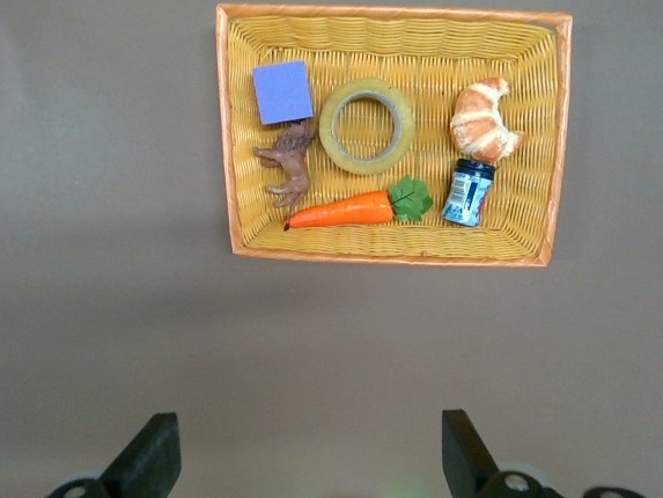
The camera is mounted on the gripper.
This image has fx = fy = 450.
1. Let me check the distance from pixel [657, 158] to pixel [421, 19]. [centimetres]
36.0 cm
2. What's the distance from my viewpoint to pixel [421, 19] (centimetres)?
48.4 cm
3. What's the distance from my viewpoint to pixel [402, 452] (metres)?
0.668 m
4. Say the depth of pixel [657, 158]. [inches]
22.3 in
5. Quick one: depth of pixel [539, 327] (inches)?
24.4 in
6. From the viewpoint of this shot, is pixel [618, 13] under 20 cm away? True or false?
false
